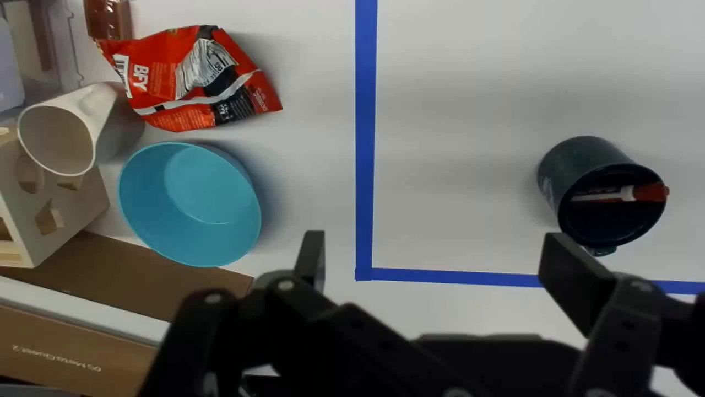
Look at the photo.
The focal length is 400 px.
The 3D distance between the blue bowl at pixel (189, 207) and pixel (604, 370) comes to 562mm.
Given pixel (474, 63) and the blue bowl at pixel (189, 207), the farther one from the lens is the blue bowl at pixel (189, 207).
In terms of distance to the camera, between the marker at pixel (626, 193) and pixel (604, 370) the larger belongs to the marker at pixel (626, 193).
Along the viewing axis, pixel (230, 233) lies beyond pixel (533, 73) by 113mm.
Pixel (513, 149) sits 489mm from the camera.
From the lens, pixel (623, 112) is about 457mm away.
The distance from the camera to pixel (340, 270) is 602mm.
